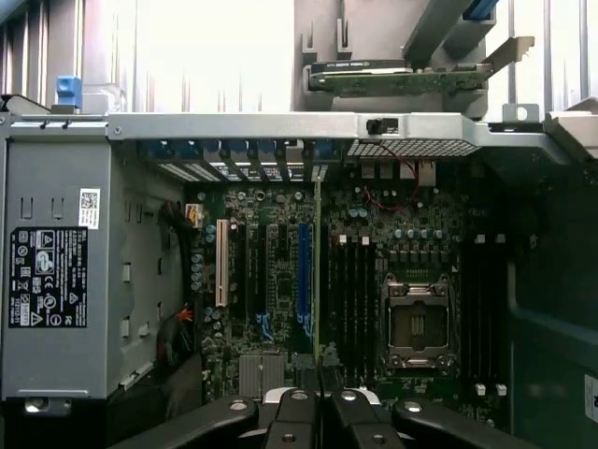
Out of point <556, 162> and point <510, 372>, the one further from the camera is point <510, 372>.
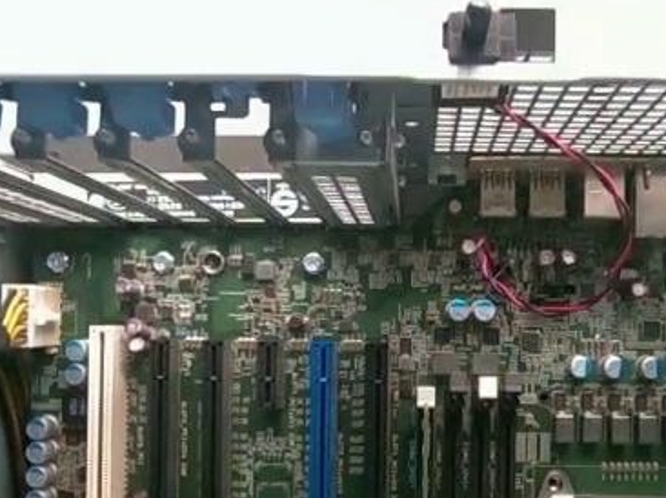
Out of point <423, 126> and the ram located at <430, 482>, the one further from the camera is the ram located at <430, 482>.
